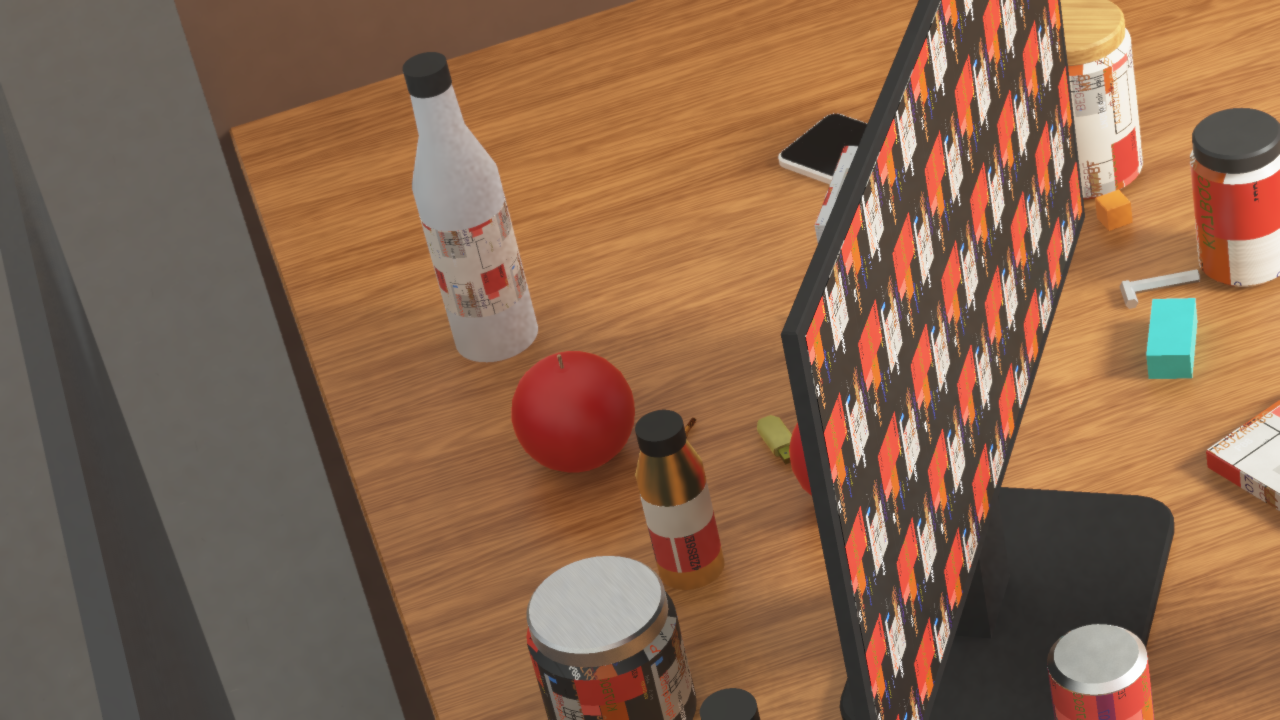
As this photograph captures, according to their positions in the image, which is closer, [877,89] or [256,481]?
[877,89]

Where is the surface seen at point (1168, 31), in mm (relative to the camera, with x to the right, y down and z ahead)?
(401, -249, 2318)

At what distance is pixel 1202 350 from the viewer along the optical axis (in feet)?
6.609

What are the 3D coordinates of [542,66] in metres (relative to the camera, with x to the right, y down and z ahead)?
(-0.078, -0.235, 2.441)

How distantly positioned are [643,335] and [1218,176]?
41.3 centimetres

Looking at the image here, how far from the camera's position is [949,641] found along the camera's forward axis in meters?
1.687

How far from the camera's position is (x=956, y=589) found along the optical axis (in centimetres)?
169.4

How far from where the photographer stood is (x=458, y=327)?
213.7cm

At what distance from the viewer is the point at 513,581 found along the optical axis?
77.11 inches

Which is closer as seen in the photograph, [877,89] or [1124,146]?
[1124,146]

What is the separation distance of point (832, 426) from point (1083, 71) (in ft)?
2.369

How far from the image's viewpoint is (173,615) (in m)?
2.366

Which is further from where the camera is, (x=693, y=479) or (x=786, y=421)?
(x=786, y=421)

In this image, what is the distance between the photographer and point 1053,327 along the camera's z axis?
2.062 metres

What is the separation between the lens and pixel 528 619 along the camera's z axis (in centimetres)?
178.3

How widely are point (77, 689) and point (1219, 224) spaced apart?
4.973 ft

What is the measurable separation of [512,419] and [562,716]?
0.927ft
